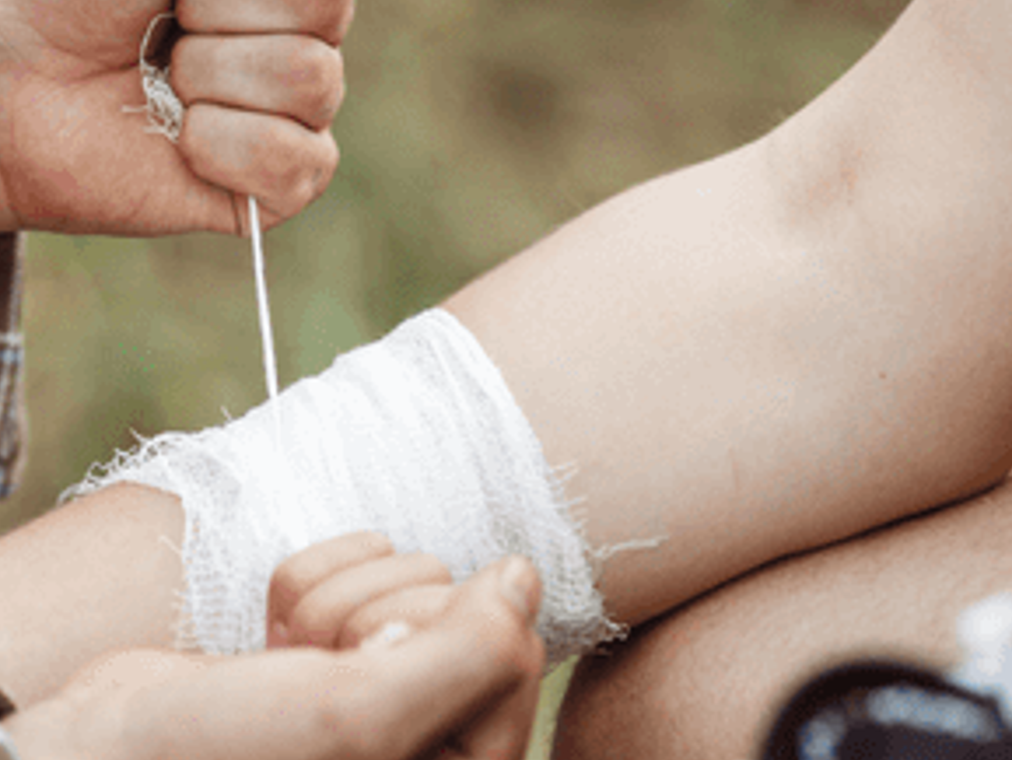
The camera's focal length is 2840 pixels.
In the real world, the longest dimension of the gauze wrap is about 4 inches.
